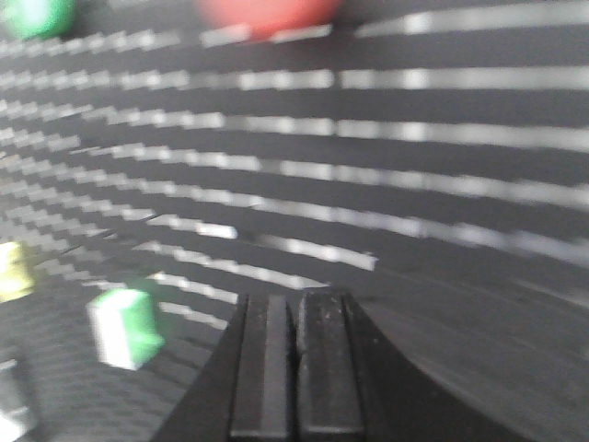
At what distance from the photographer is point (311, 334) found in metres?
0.089

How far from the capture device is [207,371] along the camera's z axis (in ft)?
0.264

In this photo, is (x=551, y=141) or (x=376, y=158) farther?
(x=376, y=158)

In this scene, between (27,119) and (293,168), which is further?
(27,119)

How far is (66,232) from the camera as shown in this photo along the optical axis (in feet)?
0.887

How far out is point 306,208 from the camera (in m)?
0.180

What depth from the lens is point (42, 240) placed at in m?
0.288

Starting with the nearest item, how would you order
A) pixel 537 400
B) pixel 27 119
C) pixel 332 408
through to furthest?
pixel 332 408, pixel 537 400, pixel 27 119

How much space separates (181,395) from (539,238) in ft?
0.656

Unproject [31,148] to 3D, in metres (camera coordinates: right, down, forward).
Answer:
(-0.152, -0.034, 0.266)

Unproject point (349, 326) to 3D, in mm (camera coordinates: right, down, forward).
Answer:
(11, 24, 92)

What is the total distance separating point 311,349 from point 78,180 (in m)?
0.209

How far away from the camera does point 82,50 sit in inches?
8.69

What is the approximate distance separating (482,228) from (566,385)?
0.056m

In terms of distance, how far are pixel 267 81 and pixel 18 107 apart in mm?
172

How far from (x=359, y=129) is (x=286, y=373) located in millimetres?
102

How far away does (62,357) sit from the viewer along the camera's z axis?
12.52 inches

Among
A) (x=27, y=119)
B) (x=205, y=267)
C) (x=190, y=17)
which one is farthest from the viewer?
(x=27, y=119)

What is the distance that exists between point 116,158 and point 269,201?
91 millimetres

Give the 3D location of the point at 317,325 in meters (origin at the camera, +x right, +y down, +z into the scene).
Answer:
(0.005, 0.024, 0.092)

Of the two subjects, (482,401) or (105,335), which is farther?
(105,335)

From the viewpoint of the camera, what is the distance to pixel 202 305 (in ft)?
0.735

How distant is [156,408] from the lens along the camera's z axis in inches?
10.60
